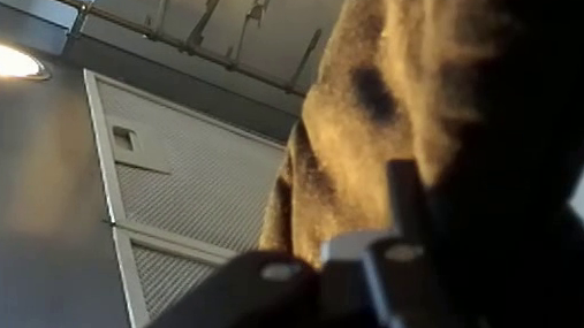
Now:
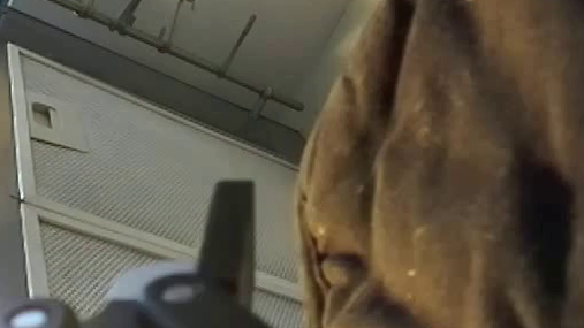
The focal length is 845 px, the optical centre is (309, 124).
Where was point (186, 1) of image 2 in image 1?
[252, 19]
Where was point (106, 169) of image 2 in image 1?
[189, 190]
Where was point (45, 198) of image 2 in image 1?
[134, 221]
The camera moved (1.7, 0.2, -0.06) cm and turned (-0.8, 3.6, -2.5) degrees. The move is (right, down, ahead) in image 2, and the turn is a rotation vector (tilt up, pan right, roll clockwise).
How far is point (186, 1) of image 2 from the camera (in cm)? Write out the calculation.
Match in image 1: (252, 19)
Lens distortion: small
With the camera's turn undone = (252, 19) rotated by (0.8, -3.6, 2.5) degrees = (203, 3)
Parallax in x = 203 - 186 = 17 px
Pixels from centre = 203 - 309 = -106 px
Depth = (focal length · move right - pixels from centre · move ahead) / parallax = (845 · 1.7 - (-106) · (-0.06)) / 17 = (1436.5 - 6.36) / 17 = 1430.14 / 17 = 84.1 cm
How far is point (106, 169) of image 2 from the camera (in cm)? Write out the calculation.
Match in image 1: (189, 190)
Lens distortion: small
With the camera's turn undone = (189, 190) rotated by (0.8, -3.6, 2.5) degrees = (132, 172)
Parallax in x = 132 - 106 = 26 px
Pixels from centre = 132 - 309 = -177 px
Depth = (focal length · move right - pixels from centre · move ahead) / parallax = (845 · 1.7 - (-177) · (-0.06)) / 26 = (1436.5 - 10.62) / 26 = 1425.88 / 26 = 54.8 cm
